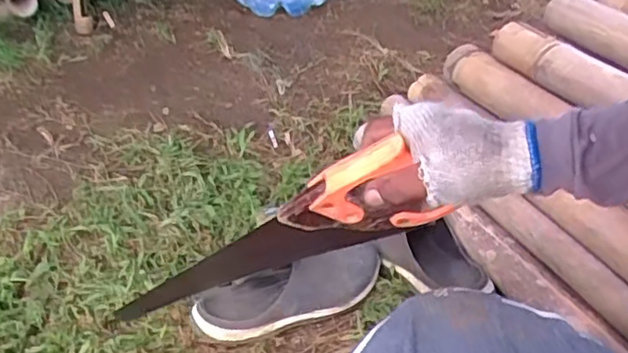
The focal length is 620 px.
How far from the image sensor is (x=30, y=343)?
78.3 centimetres

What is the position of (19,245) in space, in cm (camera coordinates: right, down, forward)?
(-43.7, 10.3, 92.3)

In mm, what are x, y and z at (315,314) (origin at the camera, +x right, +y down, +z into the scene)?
(2, 177, 794)

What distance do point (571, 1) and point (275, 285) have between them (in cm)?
61.0

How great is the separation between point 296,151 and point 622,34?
578 millimetres

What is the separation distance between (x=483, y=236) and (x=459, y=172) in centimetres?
39.5

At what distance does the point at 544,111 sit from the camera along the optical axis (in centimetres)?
84.5

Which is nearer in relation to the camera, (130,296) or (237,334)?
(237,334)

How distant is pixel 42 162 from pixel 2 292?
277 mm

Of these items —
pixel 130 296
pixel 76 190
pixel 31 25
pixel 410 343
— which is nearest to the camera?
pixel 410 343

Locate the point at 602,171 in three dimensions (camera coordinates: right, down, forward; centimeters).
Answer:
(21.1, -0.4, 45.3)

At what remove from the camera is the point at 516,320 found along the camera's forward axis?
466mm

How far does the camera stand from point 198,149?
1156 millimetres

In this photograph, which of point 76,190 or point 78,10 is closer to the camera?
point 76,190

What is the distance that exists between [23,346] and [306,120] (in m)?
0.67

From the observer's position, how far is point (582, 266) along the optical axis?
73.9cm

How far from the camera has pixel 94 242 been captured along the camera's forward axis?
3.091ft

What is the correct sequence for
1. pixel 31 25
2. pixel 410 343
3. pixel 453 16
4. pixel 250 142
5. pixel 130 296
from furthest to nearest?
pixel 453 16, pixel 31 25, pixel 250 142, pixel 130 296, pixel 410 343

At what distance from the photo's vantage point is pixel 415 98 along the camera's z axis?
1052mm

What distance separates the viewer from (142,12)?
4.784 ft

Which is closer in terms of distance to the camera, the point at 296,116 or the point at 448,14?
the point at 296,116

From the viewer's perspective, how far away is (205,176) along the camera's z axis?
1090mm

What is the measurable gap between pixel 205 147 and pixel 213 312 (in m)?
0.44
